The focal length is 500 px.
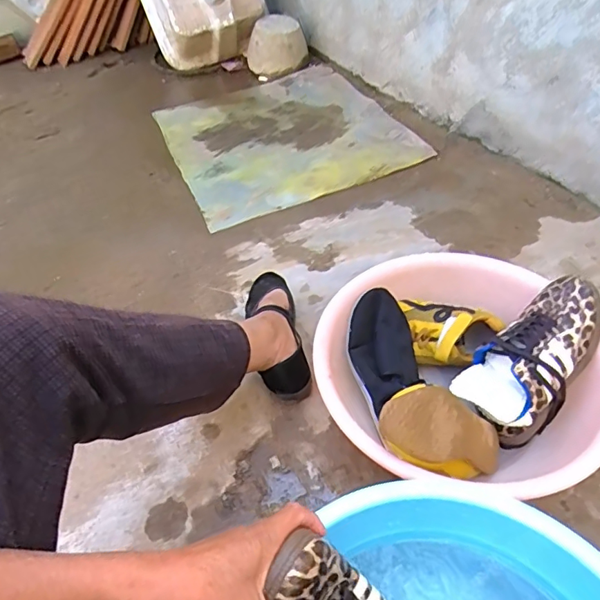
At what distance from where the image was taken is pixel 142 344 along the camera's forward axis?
19.51 inches

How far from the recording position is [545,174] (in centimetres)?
107.2

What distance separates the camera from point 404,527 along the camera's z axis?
0.50m

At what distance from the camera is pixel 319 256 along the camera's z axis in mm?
981

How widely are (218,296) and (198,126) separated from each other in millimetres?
683

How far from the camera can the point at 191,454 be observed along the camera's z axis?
67.9cm

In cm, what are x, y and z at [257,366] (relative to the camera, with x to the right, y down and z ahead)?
(-5.8, 9.0, 67.4)

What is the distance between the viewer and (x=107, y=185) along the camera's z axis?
123.8 centimetres

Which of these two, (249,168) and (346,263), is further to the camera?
(249,168)

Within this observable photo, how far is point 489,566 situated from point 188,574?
0.32 meters

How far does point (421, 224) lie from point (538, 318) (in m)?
0.42

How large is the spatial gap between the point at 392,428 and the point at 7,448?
35.7 cm

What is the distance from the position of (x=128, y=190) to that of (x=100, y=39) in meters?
0.91

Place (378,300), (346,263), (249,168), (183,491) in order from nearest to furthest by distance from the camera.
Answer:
(183,491) → (378,300) → (346,263) → (249,168)

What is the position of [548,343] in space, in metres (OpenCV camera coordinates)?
(0.309, 0.054, 0.624)

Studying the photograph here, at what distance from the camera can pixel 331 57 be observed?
1.56 meters

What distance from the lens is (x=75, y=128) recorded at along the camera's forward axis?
1.43 metres

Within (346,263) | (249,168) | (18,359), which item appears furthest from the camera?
(249,168)

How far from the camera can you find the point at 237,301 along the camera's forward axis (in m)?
0.91

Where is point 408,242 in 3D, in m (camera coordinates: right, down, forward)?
(0.212, -0.111, 0.980)

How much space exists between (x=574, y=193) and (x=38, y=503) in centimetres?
106.5

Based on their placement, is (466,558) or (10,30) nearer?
(466,558)

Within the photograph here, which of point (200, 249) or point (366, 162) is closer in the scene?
point (200, 249)
